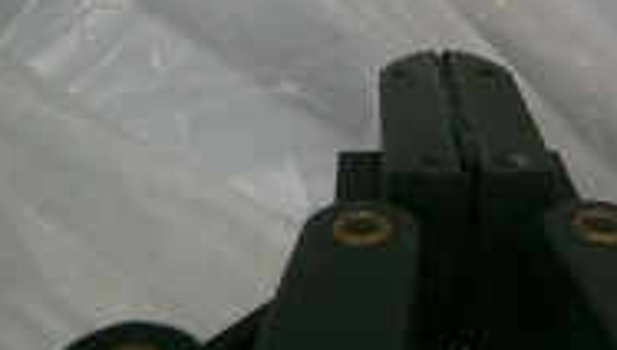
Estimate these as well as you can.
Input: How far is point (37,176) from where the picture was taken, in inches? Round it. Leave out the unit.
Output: 5
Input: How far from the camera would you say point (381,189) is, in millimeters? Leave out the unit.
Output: 85
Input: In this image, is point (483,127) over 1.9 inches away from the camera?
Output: yep
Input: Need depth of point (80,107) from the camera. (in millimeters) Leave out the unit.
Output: 149
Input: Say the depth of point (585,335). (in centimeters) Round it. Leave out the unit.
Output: 6
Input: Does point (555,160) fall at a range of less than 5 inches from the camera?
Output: yep
